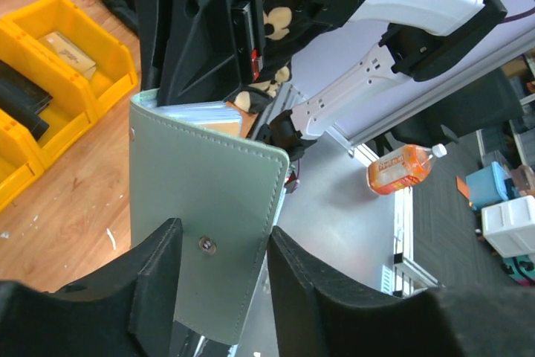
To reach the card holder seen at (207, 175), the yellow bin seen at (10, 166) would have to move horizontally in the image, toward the right.
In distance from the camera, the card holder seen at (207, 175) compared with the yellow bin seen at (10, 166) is closer.
